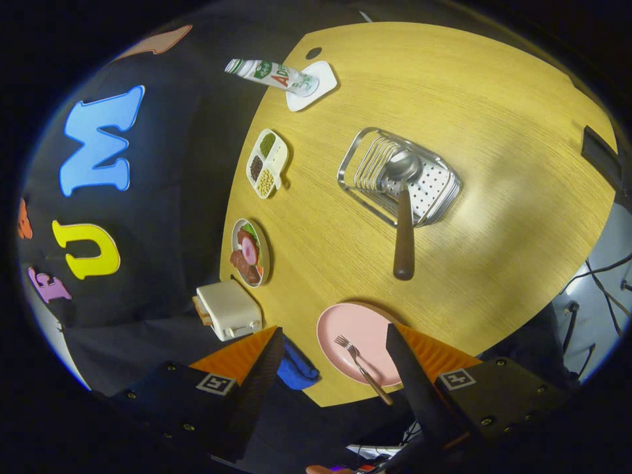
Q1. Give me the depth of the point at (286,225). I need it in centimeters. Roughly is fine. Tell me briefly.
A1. Roughly 46 centimetres.

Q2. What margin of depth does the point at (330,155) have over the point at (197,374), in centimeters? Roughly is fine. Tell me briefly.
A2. The gap is 29 centimetres.

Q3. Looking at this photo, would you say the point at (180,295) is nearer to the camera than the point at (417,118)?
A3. no

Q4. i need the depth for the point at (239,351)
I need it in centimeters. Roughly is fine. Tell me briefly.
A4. Somewhere near 10 centimetres.

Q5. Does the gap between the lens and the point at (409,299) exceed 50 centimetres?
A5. no

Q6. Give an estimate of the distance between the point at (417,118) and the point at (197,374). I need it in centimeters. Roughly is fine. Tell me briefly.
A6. 36 centimetres

